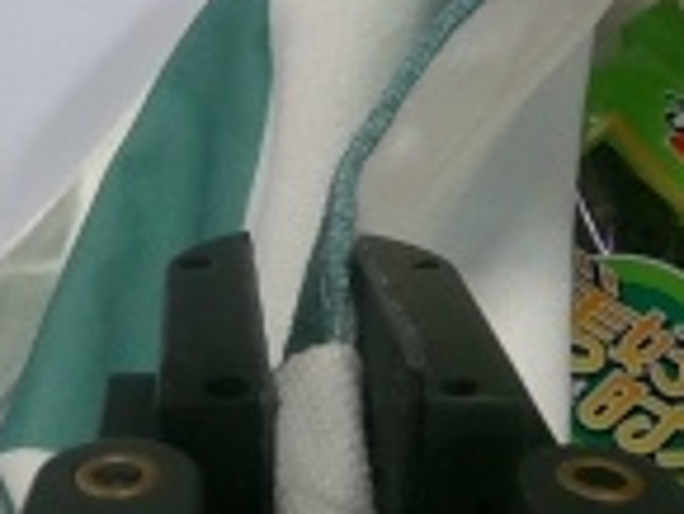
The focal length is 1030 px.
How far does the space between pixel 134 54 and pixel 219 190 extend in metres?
0.073

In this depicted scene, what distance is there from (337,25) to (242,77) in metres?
0.021

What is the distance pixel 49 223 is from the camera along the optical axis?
214 millimetres

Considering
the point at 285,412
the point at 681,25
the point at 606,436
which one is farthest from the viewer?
the point at 681,25

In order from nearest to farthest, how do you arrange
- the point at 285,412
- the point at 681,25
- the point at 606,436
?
the point at 285,412
the point at 606,436
the point at 681,25

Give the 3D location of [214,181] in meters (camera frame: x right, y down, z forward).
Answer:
(-0.024, -0.014, 0.193)

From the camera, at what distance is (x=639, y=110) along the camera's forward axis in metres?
0.236

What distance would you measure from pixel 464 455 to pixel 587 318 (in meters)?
0.139

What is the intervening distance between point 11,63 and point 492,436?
193 millimetres

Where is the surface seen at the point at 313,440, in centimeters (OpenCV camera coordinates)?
(-0.3, 1.8, 9.7)

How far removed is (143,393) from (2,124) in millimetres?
160

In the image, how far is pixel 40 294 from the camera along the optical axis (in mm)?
207

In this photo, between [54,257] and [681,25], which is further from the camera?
[681,25]

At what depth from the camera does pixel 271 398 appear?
3.51 inches

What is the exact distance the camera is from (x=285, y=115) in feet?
0.617

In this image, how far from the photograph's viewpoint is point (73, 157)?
0.769ft

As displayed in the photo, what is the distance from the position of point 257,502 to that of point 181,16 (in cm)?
19.3

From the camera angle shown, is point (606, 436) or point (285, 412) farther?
point (606, 436)

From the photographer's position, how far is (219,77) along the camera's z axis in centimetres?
20.3

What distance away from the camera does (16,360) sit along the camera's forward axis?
0.662 ft

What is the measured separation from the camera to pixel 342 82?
187 mm

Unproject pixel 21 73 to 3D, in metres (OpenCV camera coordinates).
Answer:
(-0.077, -0.044, 0.242)
